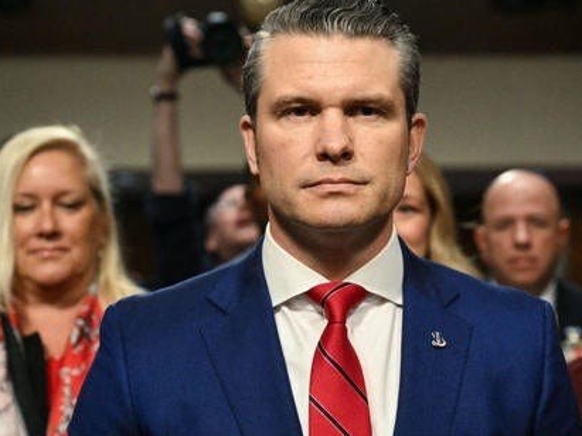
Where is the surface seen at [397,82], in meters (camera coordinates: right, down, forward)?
(0.12, -0.15, 1.41)

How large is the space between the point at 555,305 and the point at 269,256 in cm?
167

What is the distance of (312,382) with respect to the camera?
1396mm

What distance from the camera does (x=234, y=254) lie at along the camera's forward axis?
360 centimetres

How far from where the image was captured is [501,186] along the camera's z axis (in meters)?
3.12

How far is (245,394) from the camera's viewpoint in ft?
4.54

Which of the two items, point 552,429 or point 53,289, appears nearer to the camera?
point 552,429

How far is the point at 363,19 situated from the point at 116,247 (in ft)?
3.47

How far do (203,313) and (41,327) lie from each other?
881 millimetres

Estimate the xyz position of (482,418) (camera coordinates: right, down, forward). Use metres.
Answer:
(0.21, 0.22, 1.38)

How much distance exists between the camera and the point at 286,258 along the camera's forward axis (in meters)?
1.45

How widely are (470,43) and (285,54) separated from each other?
6105 mm

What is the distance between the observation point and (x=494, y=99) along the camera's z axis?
23.9 ft

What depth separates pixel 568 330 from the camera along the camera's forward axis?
2873mm

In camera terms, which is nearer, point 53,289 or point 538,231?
point 53,289

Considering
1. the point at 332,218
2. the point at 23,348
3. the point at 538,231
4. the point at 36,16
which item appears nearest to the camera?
the point at 332,218

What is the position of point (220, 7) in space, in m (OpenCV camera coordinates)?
(-0.41, -1.23, 7.25)

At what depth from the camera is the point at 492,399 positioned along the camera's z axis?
1395mm

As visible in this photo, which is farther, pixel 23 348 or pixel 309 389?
pixel 23 348

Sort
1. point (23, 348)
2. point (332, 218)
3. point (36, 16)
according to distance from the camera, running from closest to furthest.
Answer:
point (332, 218) → point (23, 348) → point (36, 16)

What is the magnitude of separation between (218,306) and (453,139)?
19.4 ft

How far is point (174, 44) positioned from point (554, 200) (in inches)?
40.5

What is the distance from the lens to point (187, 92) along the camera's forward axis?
7310 mm
